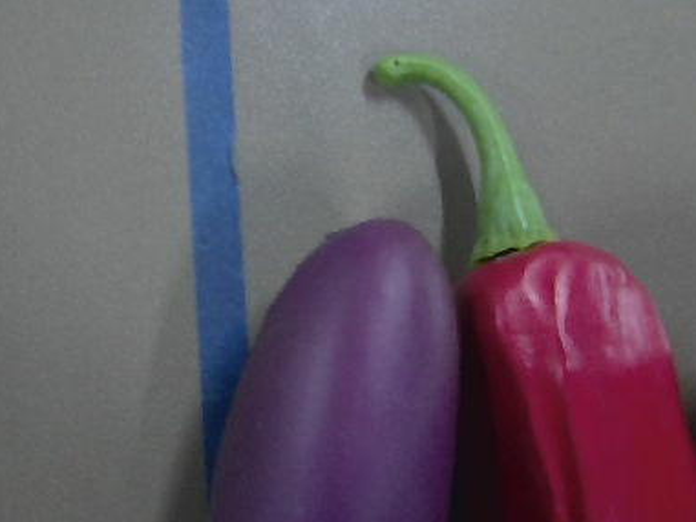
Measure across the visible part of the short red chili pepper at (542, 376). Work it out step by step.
Real size ~ 3.7 cm
Edges: (469, 389), (671, 354)
Apparent size = sqrt((671 - 469)**2 + (389 - 354)**2) = 205 px
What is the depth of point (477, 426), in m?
0.15
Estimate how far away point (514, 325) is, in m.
0.14
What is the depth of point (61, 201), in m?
0.16
